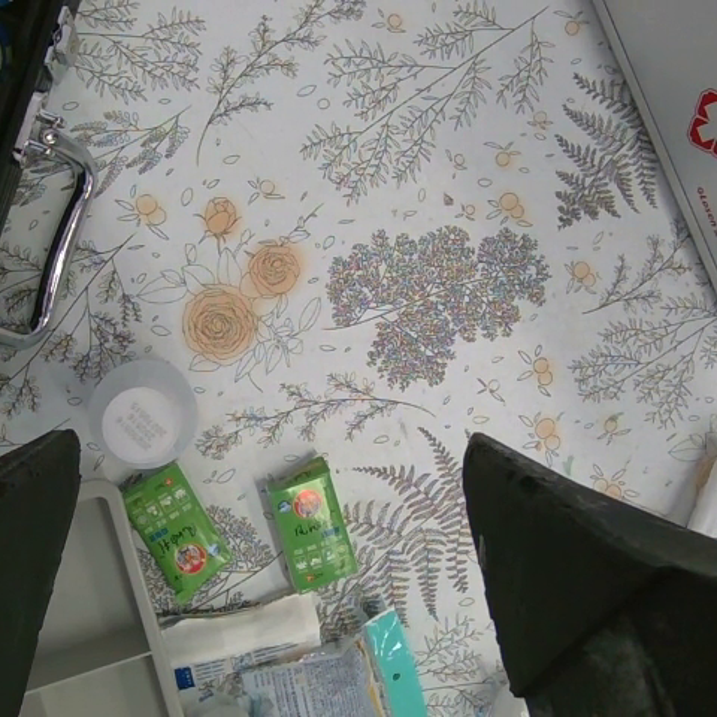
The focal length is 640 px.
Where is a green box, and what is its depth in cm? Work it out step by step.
Location: (312, 537)
Edge pixels: (295, 473), (328, 585)
Span in pixels = √((328 - 295)² + (585 - 473)²) = 117 px
Real span ≈ 6.2 cm
Depth = focal length × real span / span in pixels = 640 × 6.2 / 117 = 33.9 cm
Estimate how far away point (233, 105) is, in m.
0.337
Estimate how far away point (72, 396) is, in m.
0.329
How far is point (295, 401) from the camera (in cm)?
34.8
